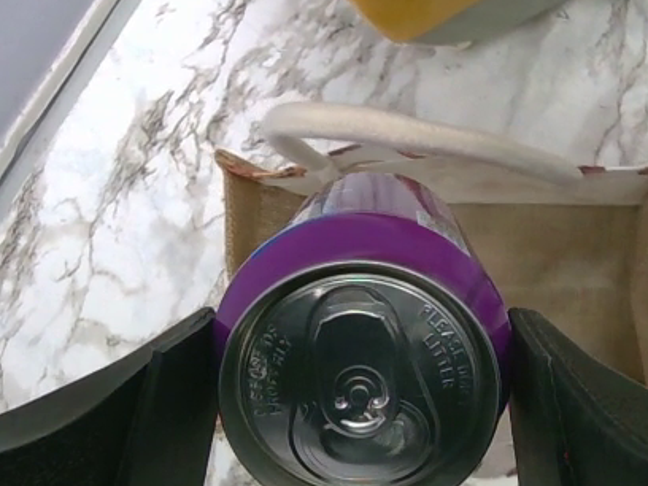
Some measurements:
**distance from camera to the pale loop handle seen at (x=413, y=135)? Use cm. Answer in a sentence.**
Measured from the camera, the pale loop handle seen at (x=413, y=135) is 17.3 centimetres away.

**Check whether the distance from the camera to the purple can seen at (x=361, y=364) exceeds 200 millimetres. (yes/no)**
no

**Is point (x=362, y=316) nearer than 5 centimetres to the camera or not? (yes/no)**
no

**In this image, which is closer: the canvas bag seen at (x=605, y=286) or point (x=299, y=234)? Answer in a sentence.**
Of the canvas bag seen at (x=605, y=286) and point (x=299, y=234), the shallower in depth is point (x=299, y=234).

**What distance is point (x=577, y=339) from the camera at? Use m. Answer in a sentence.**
From the lens, point (x=577, y=339) is about 0.380 metres away.

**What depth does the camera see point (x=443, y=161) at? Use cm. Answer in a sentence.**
From the viewpoint of this photo, point (x=443, y=161) is 33.6 centimetres away.

